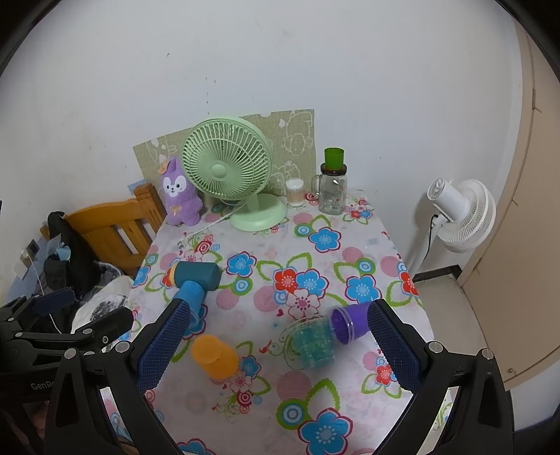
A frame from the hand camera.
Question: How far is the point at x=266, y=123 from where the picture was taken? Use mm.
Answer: Looks like 567 millimeters.

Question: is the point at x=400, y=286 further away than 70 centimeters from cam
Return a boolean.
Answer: False

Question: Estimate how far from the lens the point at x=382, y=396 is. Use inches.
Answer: 10.2 inches, roughly.

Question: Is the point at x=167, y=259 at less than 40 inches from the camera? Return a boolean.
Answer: True

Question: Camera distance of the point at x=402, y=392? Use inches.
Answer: The depth is 10.0 inches.

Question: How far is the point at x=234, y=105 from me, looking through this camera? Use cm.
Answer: Looks like 52.4 centimeters.

